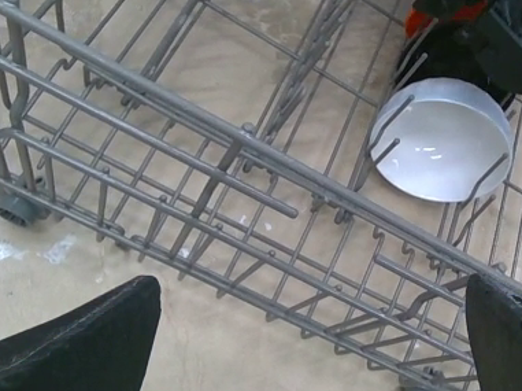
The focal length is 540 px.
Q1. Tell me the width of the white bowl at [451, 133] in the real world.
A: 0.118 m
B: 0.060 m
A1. A: 0.118 m

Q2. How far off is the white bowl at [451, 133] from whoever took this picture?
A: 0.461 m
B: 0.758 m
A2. A: 0.461 m

